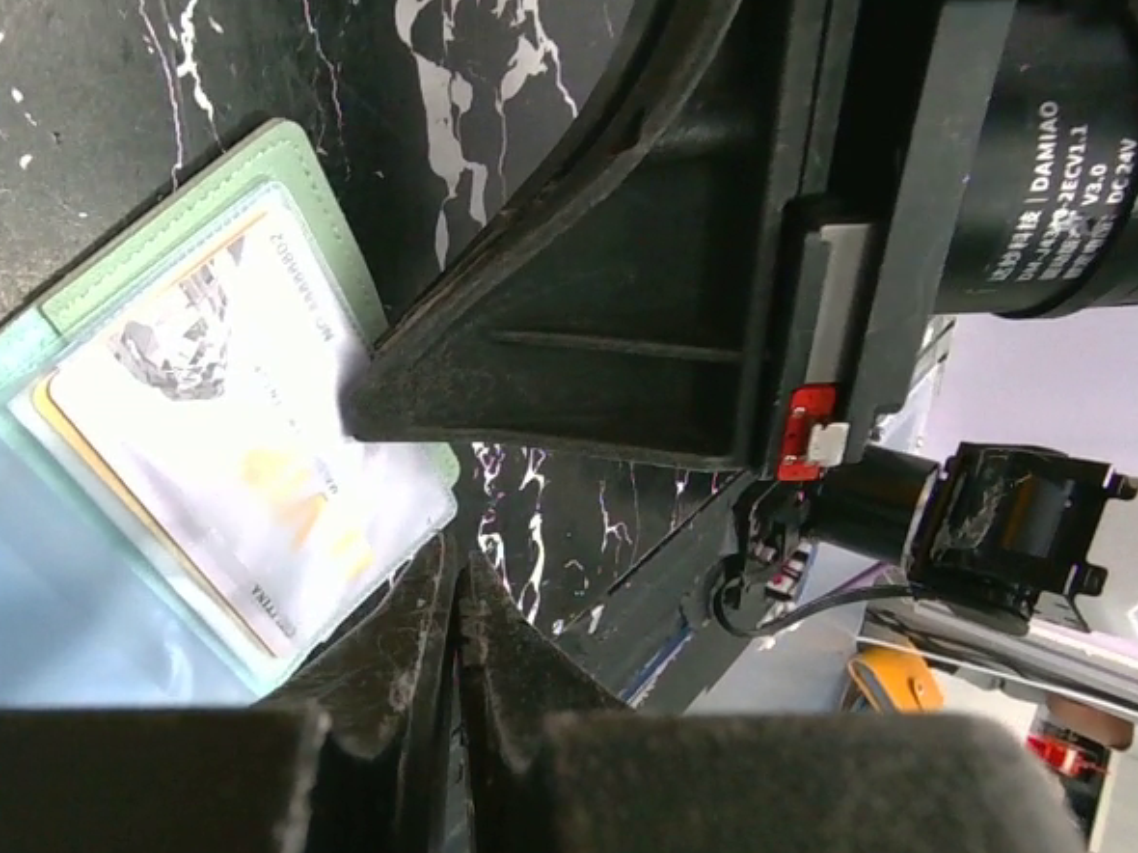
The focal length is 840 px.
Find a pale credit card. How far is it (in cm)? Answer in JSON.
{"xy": [290, 508], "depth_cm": 17.5}
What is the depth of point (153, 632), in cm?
15.8
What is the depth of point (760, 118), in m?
0.134
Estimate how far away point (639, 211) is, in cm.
15.0
